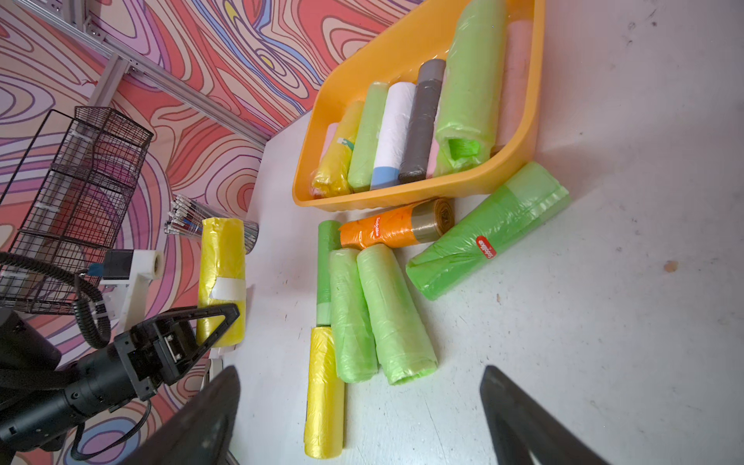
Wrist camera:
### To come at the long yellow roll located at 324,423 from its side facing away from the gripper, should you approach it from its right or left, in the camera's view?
Left.

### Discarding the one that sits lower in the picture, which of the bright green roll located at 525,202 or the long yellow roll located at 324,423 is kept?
The bright green roll.

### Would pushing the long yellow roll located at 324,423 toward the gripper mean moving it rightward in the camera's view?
Yes.

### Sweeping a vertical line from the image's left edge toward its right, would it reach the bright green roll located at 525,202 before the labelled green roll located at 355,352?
No.

